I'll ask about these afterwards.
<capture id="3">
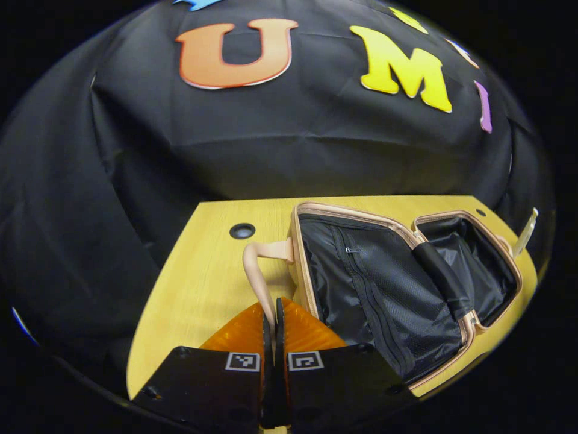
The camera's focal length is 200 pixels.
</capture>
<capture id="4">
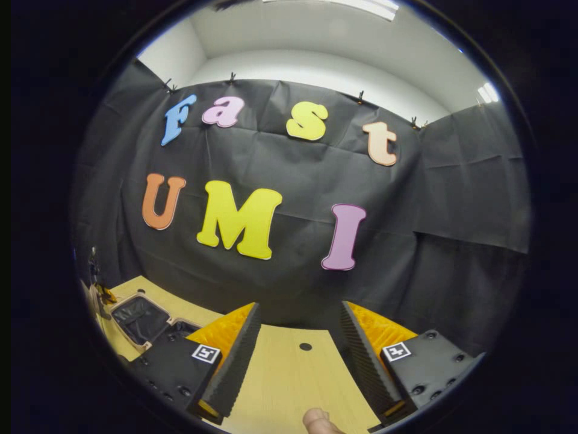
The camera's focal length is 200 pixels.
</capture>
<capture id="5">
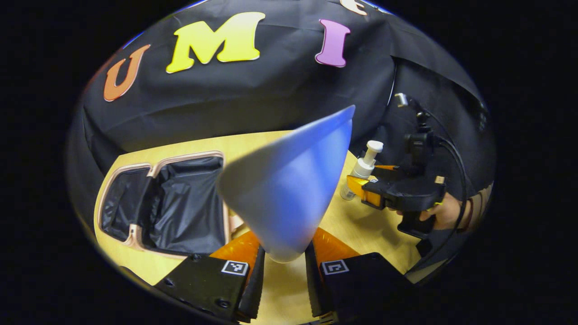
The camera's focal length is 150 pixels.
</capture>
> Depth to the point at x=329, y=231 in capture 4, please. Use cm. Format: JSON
{"answer_cm": 84.6}
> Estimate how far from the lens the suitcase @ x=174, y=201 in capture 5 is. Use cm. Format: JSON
{"answer_cm": 27.0}
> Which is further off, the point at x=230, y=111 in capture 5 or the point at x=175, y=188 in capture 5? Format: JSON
{"answer": "point at x=230, y=111 in capture 5"}
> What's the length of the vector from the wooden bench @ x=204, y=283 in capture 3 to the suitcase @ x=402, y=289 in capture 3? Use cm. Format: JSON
{"answer_cm": 27.6}
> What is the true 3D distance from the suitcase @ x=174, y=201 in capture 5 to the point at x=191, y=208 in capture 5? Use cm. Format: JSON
{"answer_cm": 6.3}
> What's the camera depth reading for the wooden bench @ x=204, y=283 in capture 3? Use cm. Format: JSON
{"answer_cm": 25.0}
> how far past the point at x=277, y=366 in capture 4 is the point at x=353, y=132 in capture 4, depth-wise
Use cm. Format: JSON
{"answer_cm": 39.4}
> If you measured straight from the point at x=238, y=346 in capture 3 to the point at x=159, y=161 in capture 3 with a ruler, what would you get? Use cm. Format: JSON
{"answer_cm": 47.6}
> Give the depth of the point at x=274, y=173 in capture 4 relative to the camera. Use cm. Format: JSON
{"answer_cm": 85.4}
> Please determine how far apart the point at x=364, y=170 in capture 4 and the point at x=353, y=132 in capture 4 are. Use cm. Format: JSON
{"answer_cm": 24.8}
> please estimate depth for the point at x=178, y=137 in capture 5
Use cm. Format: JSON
{"answer_cm": 45.1}
